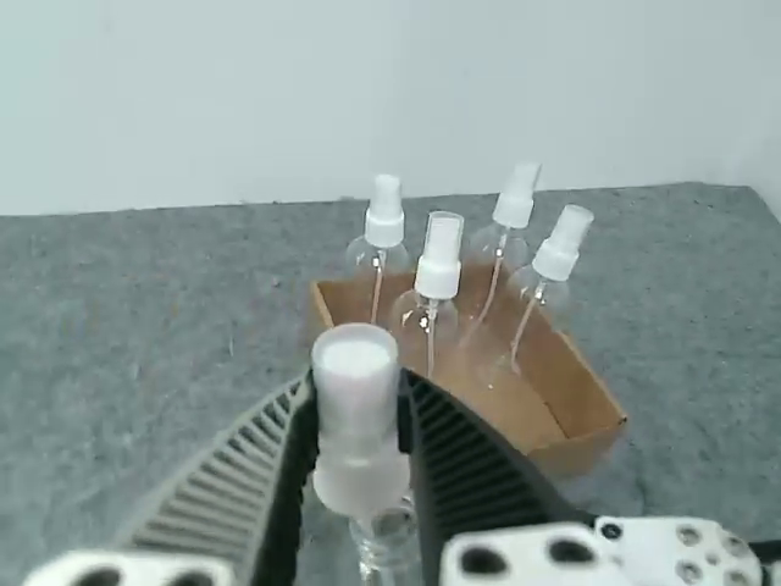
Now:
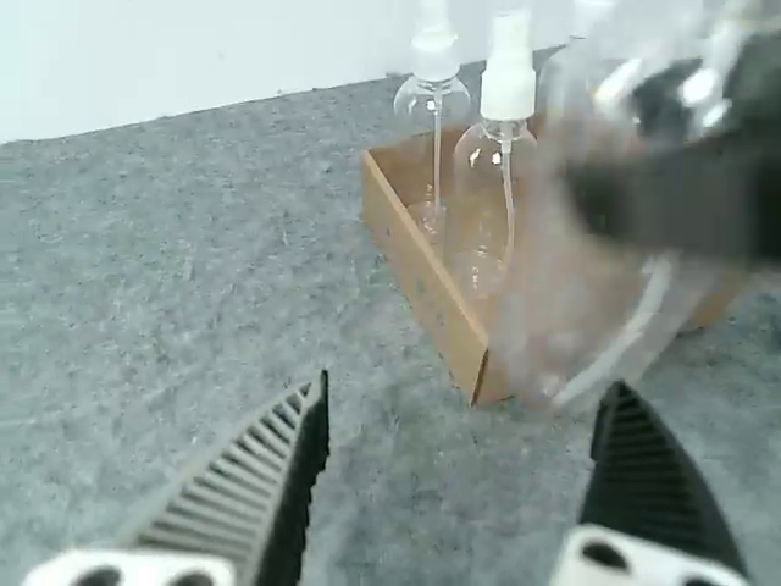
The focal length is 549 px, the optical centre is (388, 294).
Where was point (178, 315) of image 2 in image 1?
[121, 414]
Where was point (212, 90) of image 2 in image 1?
[180, 193]
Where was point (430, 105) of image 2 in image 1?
[375, 262]
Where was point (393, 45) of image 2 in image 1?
[350, 176]
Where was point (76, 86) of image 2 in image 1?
[51, 174]
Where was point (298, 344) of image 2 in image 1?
hidden
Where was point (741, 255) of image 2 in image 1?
on the gripper
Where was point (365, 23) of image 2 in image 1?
[328, 156]
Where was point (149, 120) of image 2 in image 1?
[116, 211]
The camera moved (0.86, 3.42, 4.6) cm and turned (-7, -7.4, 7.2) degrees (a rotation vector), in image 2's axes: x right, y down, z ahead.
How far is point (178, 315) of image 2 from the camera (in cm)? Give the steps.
Same point in image 1: (121, 414)
Lens distortion: small
Without the rotation = (121, 414) rotated by (7, 7.4, -7.2) degrees = (220, 367)
Shift in y = 367 - 315 = 52 px
Pixels from centre = 367 - 294 = 73 px
Depth = (focal length * move down - pixels from centre * move ahead) / shift = (549 * 3.42 - 73 * 4.6) / 52 = (1877.58 - 335.8) / 52 = 1541.78 / 52 = 29.6 cm
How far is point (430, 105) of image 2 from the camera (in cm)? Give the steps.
Same point in image 1: (375, 262)
Lens distortion: small
Without the rotation = (375, 262) rotated by (7, 7.4, -7.2) degrees = (438, 191)
Shift in y = 191 - 105 = 86 px
Pixels from centre = 191 - 294 = -103 px
Depth = (focal length * move down - pixels from centre * move ahead) / shift = (549 * 3.42 - (-103) * 4.6) / 86 = (1877.58 - (-473.8)) / 86 = 2351.38 / 86 = 27.3 cm
